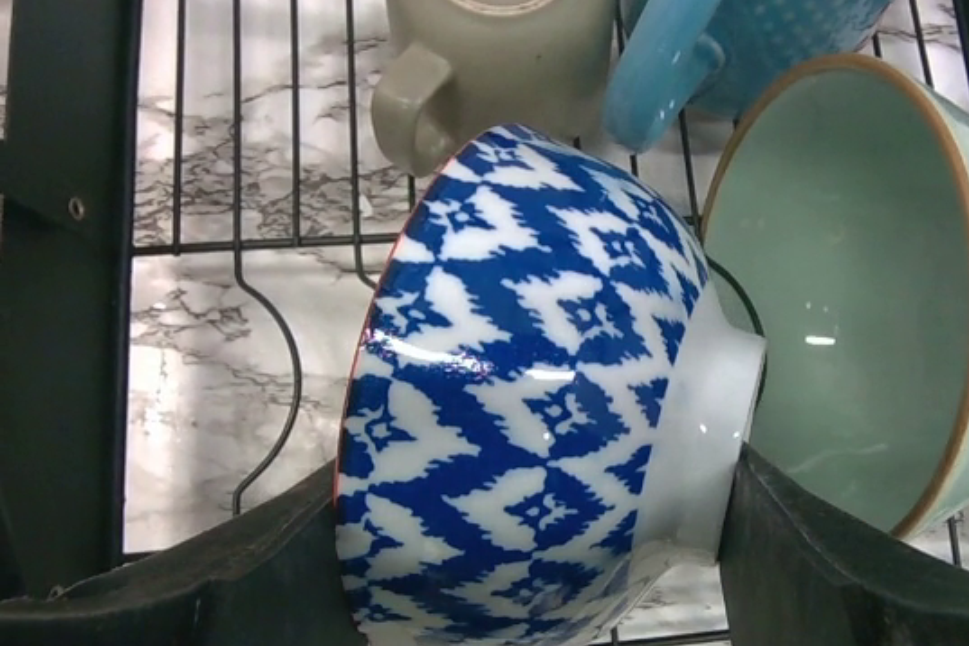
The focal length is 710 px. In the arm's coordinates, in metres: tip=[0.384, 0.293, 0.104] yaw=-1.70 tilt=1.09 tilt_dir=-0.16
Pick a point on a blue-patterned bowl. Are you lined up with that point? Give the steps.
Blue-patterned bowl: at (542, 412)
Going straight down, the gripper lands at: (553, 454)
Offset right in the picture ≈ -0.002 m
Offset up in the picture ≈ 0.002 m
Picture right, in the arm's axes = (cos(yaw), sin(yaw)) = (cos(-1.70), sin(-1.70)) = (-0.129, -0.992)
Picture up, in the arm's axes = (-sin(yaw), cos(yaw)) = (0.992, -0.129)
Move = offset right × picture right + offset up × picture up = -0.002 × (-0.129, -0.992) + 0.002 × (0.992, -0.129) = (0.002, 0.002) m
Target = tip + move = (0.384, 0.293) + (0.002, 0.002) = (0.386, 0.295) m
Distance to move = √(0.002² + 0.002²) = 0.003 m
Lined up (within 0.02 m)? 0.003 < 0.02, so yes
